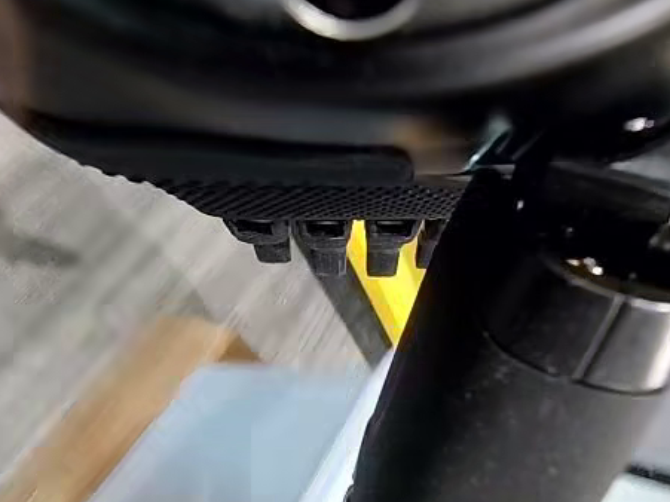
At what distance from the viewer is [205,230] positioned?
81.3 cm

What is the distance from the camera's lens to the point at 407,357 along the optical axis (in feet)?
0.21

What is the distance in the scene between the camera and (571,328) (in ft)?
0.16

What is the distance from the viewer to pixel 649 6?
1.68 inches

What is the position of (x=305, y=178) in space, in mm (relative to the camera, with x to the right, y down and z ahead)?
(-4, -11, 71)

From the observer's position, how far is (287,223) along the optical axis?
154 millimetres

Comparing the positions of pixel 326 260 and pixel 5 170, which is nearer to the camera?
pixel 326 260

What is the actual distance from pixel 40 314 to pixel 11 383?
9.6 centimetres

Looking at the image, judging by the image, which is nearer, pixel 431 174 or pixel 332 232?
pixel 431 174

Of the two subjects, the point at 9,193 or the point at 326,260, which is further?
the point at 9,193

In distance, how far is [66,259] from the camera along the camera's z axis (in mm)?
652

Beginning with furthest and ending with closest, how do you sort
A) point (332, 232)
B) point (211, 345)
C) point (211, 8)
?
point (211, 345) > point (332, 232) > point (211, 8)

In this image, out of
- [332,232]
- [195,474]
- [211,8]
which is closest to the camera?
[211,8]

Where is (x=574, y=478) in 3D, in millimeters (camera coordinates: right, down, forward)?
(32, 30, 55)

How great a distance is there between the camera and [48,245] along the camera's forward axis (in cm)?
63.6

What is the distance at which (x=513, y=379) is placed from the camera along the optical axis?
52 mm

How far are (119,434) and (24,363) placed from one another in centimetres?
18.0

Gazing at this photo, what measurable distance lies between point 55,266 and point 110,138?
2.204ft

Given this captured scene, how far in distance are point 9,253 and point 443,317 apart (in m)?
0.69

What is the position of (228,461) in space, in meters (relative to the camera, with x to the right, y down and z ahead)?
(-0.102, 0.203, 0.423)

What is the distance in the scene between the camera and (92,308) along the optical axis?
67.8 cm

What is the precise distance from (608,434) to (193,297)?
79.8 centimetres
